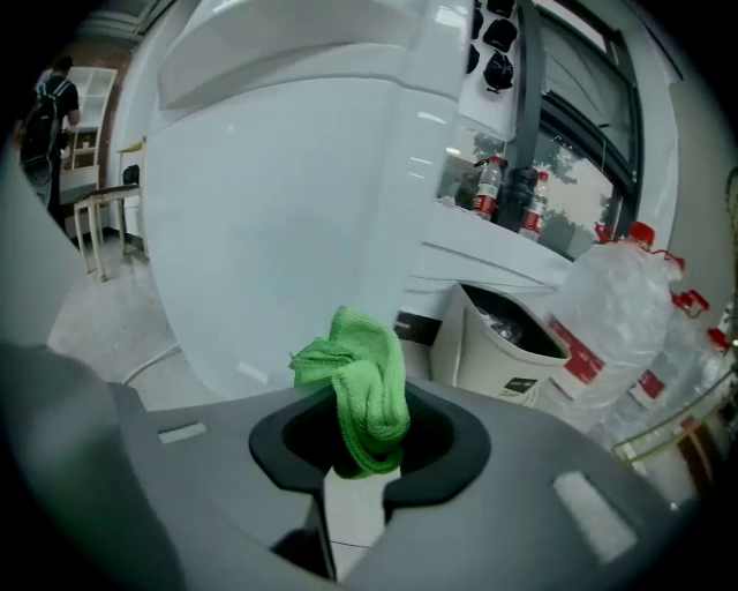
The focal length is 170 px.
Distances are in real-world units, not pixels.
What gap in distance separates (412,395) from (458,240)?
14.66 inches

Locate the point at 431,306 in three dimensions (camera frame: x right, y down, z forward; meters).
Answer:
(0.155, 0.045, 0.419)

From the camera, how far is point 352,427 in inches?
3.14

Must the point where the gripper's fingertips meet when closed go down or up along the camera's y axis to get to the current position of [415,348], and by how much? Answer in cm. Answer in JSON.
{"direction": "down", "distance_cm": 10.9}

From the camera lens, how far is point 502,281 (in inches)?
14.89

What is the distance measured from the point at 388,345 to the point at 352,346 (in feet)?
0.075

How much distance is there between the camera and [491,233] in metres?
0.347

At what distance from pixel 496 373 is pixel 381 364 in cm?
22.4

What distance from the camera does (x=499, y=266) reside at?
368 millimetres

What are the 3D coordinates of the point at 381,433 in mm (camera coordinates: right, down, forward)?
(6, 76, 75)

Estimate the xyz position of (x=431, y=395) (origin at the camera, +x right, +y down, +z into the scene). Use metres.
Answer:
(0.031, 0.054, 0.077)

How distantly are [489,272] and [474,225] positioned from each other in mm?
122

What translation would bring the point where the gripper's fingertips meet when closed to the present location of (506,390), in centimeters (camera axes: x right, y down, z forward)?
(22.5, 11.0, 10.4)

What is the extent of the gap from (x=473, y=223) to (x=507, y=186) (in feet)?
0.702

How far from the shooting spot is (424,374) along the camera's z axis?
15.06 inches

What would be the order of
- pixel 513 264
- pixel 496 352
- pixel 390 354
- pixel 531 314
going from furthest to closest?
pixel 513 264 → pixel 531 314 → pixel 496 352 → pixel 390 354

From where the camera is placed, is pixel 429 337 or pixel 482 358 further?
pixel 429 337

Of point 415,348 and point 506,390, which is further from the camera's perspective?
point 415,348

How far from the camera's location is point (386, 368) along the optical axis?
0.094m

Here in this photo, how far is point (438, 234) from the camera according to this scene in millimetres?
364

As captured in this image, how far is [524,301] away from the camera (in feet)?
1.159

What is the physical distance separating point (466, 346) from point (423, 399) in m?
0.239

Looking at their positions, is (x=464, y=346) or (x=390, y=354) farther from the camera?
(x=464, y=346)

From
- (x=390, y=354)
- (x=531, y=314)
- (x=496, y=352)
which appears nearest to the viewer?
(x=390, y=354)

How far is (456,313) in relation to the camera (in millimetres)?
341

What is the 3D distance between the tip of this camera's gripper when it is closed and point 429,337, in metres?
0.391
